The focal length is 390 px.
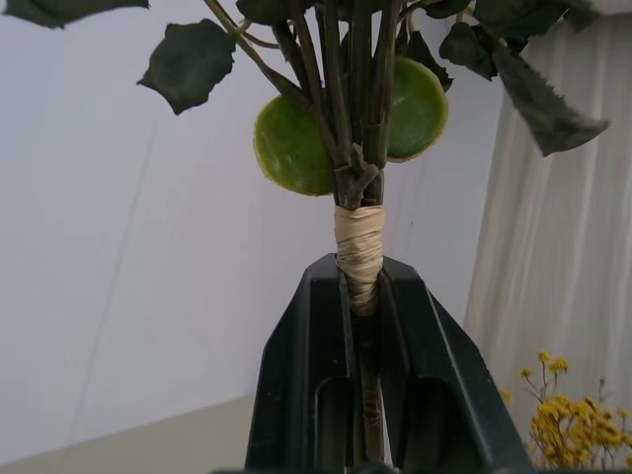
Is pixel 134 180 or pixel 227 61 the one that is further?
pixel 134 180

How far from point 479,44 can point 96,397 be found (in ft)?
2.139

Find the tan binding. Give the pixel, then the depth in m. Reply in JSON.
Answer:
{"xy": [359, 250], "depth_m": 0.085}

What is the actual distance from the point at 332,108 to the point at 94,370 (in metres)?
0.608

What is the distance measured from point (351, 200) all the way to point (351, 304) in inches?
0.88

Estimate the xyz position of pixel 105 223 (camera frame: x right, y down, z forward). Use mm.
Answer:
(-290, -21, 536)

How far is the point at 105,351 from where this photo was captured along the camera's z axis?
1.856 feet

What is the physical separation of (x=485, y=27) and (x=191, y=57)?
0.073m

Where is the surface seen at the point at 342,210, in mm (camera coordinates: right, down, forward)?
(6, -6, 87)

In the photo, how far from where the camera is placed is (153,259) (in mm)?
615

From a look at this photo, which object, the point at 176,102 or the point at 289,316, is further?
the point at 176,102

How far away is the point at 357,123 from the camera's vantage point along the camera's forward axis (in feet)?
0.284

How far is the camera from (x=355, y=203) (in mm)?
85

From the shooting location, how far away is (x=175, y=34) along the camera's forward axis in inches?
3.66

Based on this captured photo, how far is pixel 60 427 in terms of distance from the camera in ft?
1.721

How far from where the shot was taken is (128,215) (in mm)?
565

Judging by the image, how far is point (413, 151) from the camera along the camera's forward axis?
9.0 centimetres
